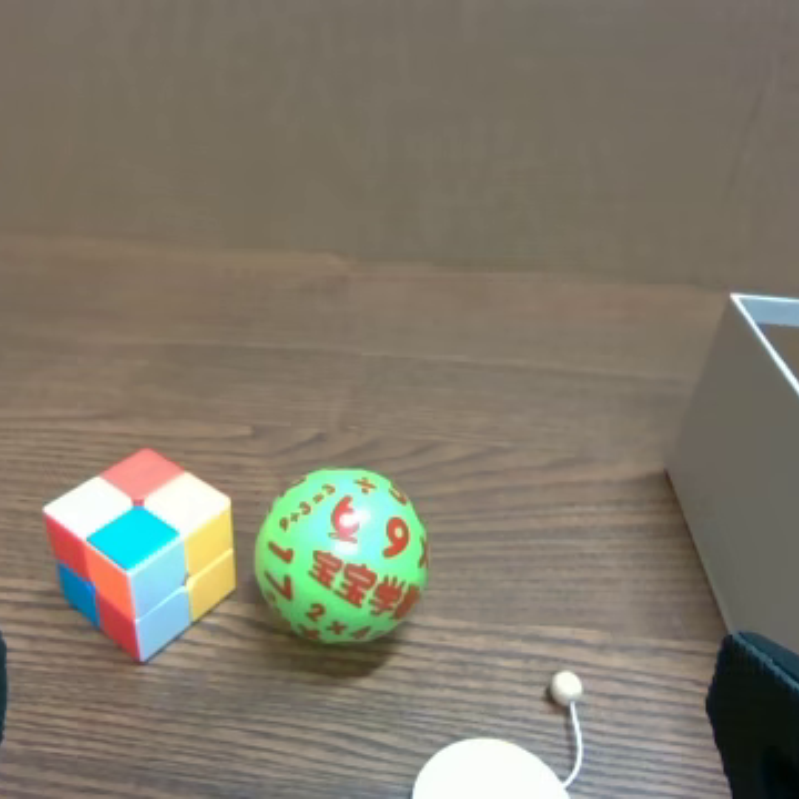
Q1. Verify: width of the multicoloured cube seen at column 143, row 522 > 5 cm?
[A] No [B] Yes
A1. B

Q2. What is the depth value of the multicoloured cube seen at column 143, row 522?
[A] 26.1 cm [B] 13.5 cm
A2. A

